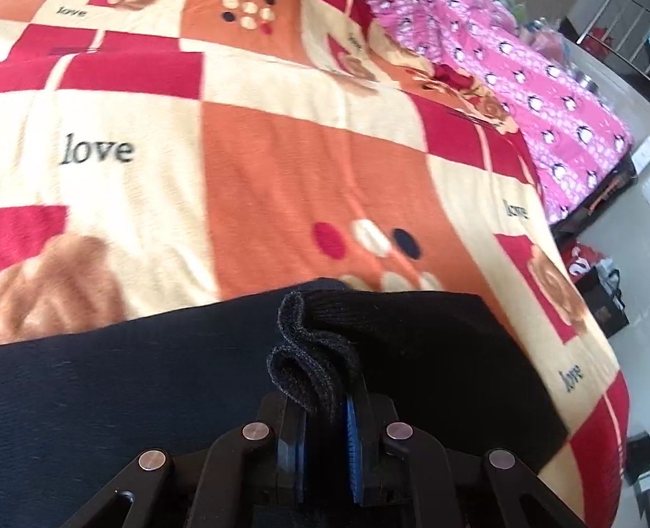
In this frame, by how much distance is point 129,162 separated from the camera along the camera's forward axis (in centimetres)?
18.9

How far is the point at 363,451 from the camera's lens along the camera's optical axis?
70 mm

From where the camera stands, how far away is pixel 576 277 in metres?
1.415

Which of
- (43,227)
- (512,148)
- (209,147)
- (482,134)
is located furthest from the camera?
(512,148)

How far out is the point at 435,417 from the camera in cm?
13.6

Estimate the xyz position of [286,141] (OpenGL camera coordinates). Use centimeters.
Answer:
(-3.1, 10.1, -26.2)

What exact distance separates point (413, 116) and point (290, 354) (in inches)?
13.66

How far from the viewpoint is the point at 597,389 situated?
0.277 metres

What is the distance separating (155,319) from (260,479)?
89 millimetres

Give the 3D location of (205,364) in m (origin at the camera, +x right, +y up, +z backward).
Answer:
(-0.047, -0.039, -0.121)

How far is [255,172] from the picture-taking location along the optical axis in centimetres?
23.8

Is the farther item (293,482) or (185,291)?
(185,291)

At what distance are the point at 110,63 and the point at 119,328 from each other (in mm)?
230

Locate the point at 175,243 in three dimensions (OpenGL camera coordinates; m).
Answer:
(-0.087, 0.013, -0.183)

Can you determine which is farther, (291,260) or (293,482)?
(291,260)

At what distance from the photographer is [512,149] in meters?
0.484

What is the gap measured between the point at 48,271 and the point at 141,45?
390mm

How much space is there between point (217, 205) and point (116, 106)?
0.383 feet

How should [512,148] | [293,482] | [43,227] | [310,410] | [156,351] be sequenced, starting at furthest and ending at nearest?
1. [512,148]
2. [43,227]
3. [156,351]
4. [310,410]
5. [293,482]

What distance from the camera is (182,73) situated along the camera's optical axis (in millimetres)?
228

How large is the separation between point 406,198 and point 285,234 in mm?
147

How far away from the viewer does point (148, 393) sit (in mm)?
106

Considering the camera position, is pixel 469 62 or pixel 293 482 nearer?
pixel 293 482
